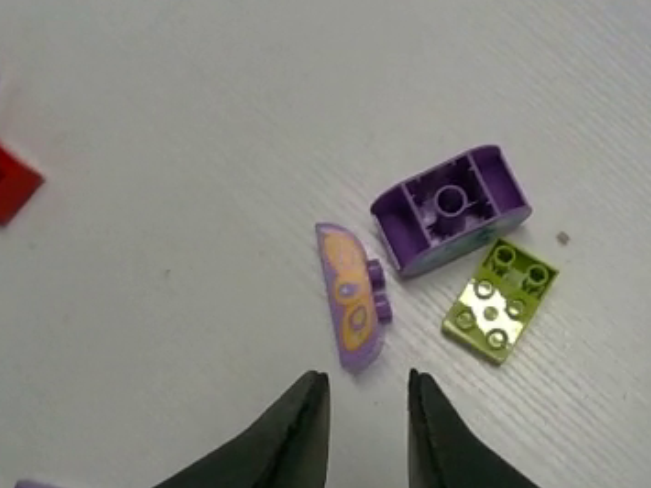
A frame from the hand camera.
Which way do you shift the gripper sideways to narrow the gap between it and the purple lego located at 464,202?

right

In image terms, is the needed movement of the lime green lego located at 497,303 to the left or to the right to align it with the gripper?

left

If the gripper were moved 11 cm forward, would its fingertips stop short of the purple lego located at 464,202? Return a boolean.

true

